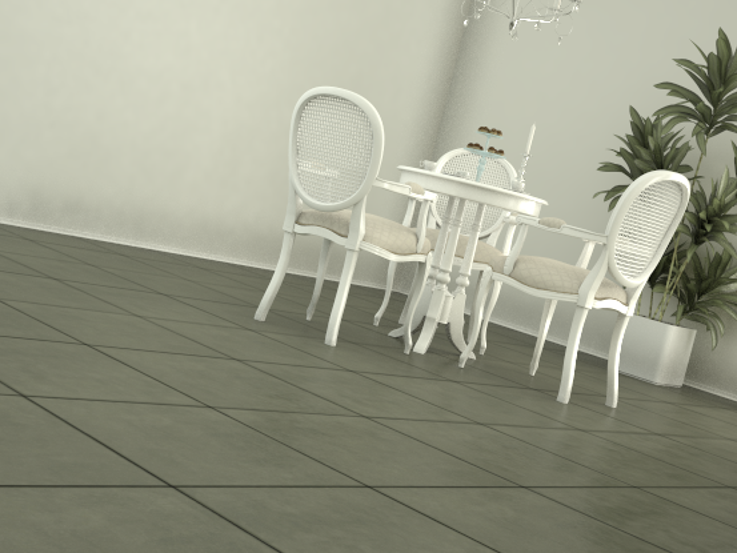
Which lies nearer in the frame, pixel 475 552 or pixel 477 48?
pixel 475 552

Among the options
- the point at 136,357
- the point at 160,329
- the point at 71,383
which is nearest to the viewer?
the point at 71,383

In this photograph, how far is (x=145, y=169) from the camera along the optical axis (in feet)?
23.5

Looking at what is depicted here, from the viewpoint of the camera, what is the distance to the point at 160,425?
2.77m

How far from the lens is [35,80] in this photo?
6458 millimetres

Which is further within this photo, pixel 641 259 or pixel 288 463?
pixel 641 259

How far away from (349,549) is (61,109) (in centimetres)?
496

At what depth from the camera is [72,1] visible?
651cm

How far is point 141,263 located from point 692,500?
351 cm

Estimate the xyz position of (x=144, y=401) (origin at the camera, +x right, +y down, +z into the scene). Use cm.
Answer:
(-57, 32, 297)

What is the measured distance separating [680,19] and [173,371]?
213 inches

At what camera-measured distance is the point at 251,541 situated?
210 centimetres

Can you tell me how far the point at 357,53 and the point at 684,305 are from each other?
2.83m

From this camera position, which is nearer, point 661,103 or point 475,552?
point 475,552

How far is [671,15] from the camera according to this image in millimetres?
7859

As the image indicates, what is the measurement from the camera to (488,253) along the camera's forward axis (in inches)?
241

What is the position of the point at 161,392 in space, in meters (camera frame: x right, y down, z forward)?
(-0.55, 0.31, 3.14)

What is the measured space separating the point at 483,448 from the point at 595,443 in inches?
31.9

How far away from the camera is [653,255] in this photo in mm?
5347

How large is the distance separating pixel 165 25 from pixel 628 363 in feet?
11.2

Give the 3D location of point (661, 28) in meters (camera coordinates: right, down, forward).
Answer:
(1.92, -1.63, 7.90)

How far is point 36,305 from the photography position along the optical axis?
4.00m

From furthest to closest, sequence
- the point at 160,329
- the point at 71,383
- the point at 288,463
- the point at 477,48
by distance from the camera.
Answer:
1. the point at 477,48
2. the point at 160,329
3. the point at 71,383
4. the point at 288,463
